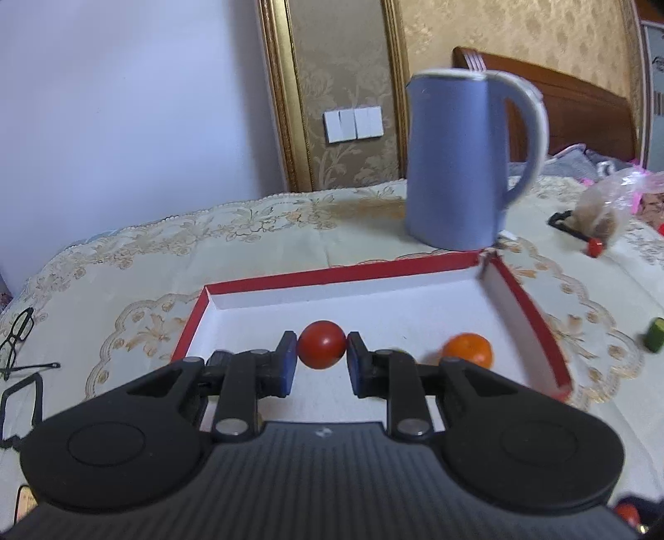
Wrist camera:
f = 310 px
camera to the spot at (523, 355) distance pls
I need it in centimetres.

roughly 22 centimetres

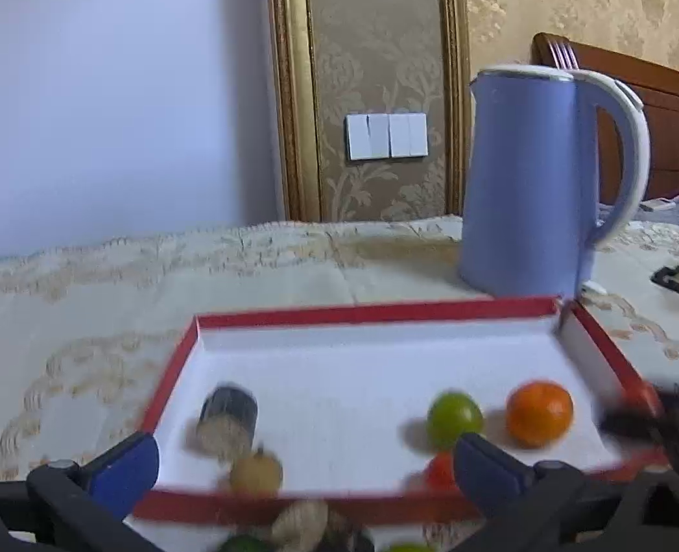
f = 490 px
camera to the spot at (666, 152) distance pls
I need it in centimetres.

roughly 114 centimetres

